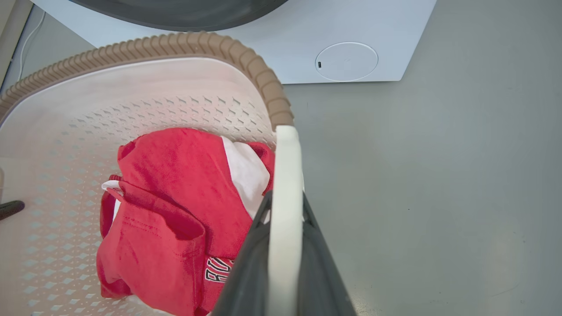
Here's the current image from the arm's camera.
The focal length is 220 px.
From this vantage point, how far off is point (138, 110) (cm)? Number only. 21.0
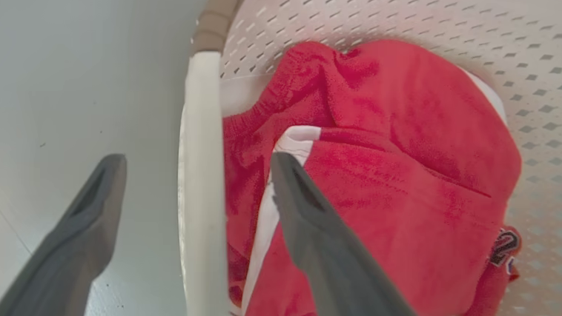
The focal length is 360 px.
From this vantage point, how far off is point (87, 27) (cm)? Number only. 22.5
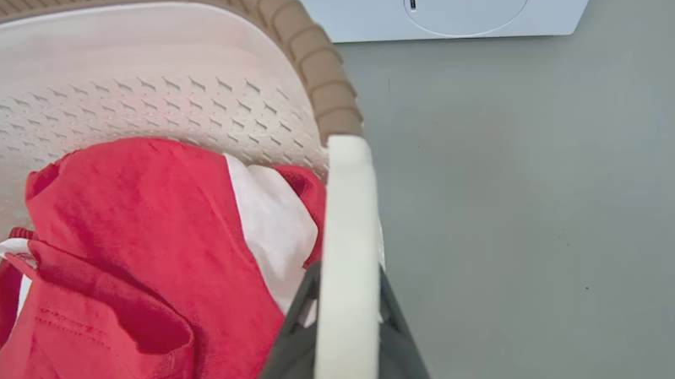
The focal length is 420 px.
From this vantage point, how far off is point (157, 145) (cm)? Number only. 21.9
